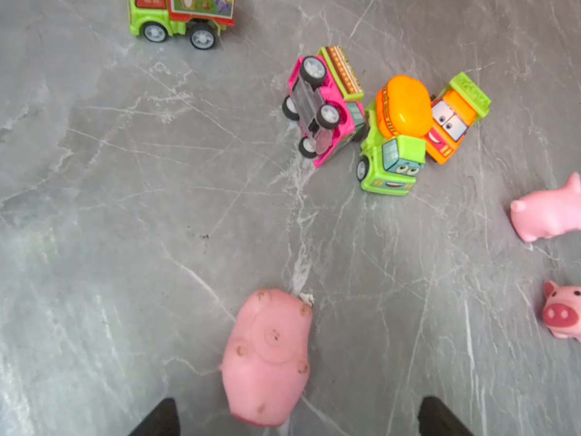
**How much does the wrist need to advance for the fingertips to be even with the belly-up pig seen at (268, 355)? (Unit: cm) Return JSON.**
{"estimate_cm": 2}

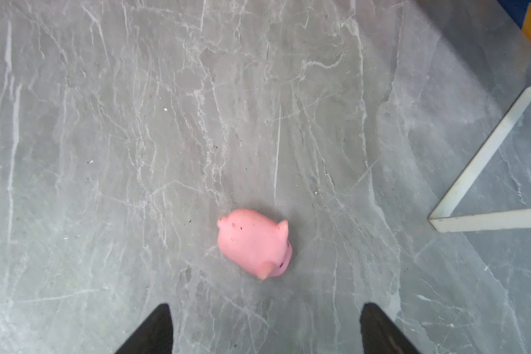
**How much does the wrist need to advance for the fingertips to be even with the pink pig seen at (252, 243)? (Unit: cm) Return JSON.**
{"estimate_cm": 5}

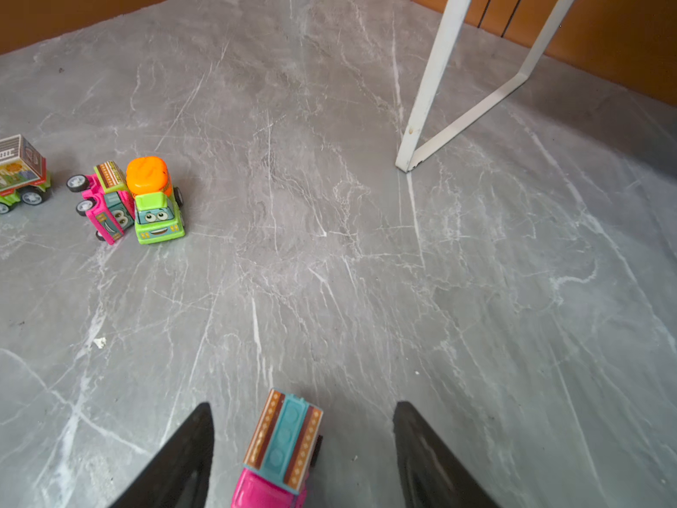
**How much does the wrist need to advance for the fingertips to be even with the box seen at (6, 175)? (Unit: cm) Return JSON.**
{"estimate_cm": 15}

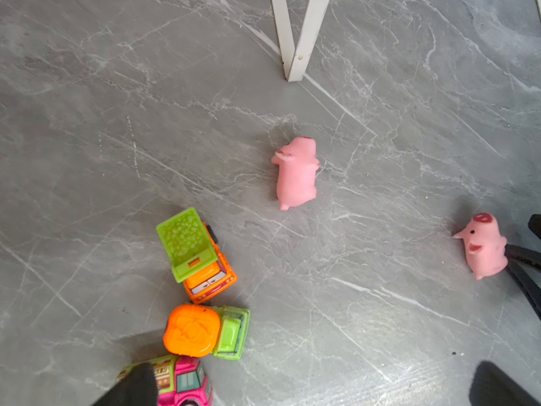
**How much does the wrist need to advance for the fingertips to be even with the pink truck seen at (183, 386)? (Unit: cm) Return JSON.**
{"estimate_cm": 6}

